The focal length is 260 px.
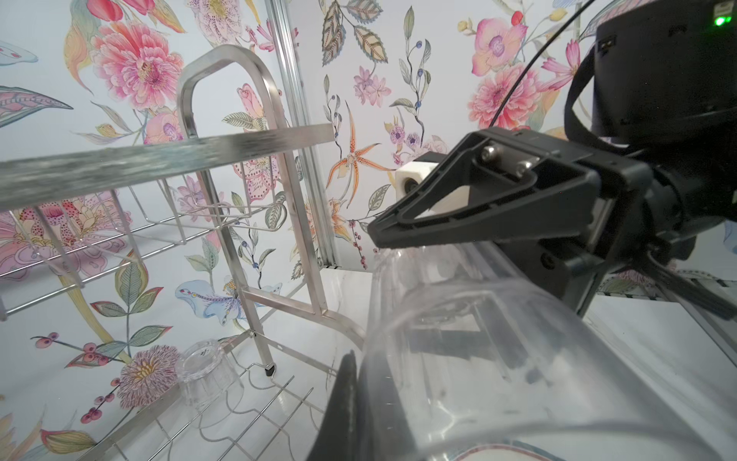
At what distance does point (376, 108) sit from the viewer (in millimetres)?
612

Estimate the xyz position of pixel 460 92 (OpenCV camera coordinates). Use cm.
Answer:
(19.4, -24.8, 52.4)

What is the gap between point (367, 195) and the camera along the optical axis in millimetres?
700

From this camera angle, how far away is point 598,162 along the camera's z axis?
4.01 inches

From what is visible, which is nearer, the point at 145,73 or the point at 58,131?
the point at 58,131

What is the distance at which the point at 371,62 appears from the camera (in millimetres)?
582

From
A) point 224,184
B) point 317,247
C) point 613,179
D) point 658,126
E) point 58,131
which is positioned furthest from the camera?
point 317,247

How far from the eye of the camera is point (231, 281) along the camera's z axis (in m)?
0.567

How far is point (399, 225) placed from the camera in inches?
4.39

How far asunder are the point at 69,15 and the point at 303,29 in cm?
41.6

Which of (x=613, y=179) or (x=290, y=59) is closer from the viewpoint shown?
(x=613, y=179)

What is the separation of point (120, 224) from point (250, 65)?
1.157 ft

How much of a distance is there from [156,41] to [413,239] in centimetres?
57.7

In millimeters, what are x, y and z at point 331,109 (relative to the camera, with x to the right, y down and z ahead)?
(-85, -274, 666)

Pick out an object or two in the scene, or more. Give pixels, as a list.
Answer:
- upturned clear glass [207, 375]

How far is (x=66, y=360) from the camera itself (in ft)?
1.149

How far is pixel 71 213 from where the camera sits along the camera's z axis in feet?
1.169

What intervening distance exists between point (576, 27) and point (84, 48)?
74.6 centimetres
